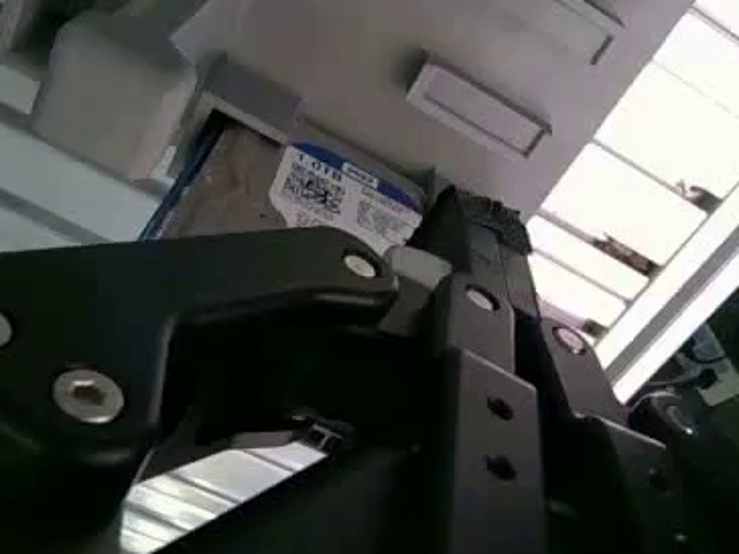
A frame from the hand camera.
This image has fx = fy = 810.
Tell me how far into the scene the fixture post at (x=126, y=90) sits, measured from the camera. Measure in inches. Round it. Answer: Around 7 inches
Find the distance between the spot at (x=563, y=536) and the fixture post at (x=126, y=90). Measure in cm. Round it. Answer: Around 14 centimetres
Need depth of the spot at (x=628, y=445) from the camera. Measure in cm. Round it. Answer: Around 10 centimetres
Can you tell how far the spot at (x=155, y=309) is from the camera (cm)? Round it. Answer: Around 9 centimetres
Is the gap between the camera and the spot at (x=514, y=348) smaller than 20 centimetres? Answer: Yes
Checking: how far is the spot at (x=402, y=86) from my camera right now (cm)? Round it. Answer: Around 31 centimetres
